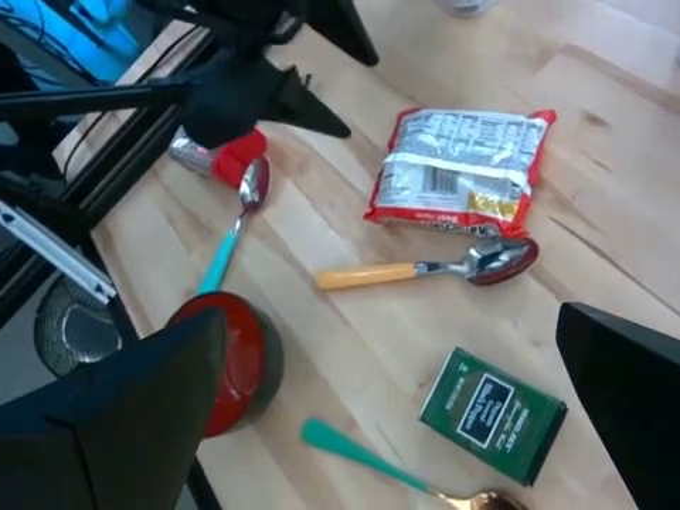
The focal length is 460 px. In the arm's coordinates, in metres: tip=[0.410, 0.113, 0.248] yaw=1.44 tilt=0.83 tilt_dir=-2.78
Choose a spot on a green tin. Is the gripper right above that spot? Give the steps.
Green tin: pixel (493, 404)
Spot straight below the gripper: (536, 387)
Gap right in the picture ≈ -0.027 m
Gap up in the picture ≈ -0.011 m
Picture right, in the arm's axes = (cos(yaw), sin(yaw)) = (cos(1.44), sin(1.44)) = (0.130, 0.991)
Picture up, in the arm's axes = (-sin(yaw), cos(yaw)) = (-0.991, 0.130)
Move = gap right · picture right + gap up · picture up = -0.027 · (0.130, 0.991) + (-0.011) · (-0.991, 0.130) = (0.007, -0.028) m
Target = tip + move = (0.410, 0.113) + (0.007, -0.028) = (0.417, 0.085) m
Length of the move = √(0.007² + (-0.028)²) = 0.029 m
Lined up (within 0.02 m)? 0.029 ≥ 0.02, so no
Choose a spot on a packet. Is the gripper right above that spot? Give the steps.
Packet: pixel (465, 169)
Spot straight below the gripper: (536, 387)
Gap right in the picture ≈ -0.030 m
Gap up in the picture ≈ 0.161 m
Picture right, in the arm's axes = (cos(yaw), sin(yaw)) = (cos(1.44), sin(1.44)) = (0.130, 0.991)
Picture up, in the arm's axes = (-sin(yaw), cos(yaw)) = (-0.991, 0.130)
Move = gap right · picture right + gap up · picture up = -0.030 · (0.130, 0.991) + 0.161 · (-0.991, 0.130) = (-0.163, -0.009) m
Target = tip + move = (0.410, 0.113) + (-0.163, -0.009) = (0.247, 0.104) m
Length of the move = √((-0.163)² + (-0.009)²) = 0.163 m
Lined up (within 0.02 m)? 0.163 ≥ 0.02, so no
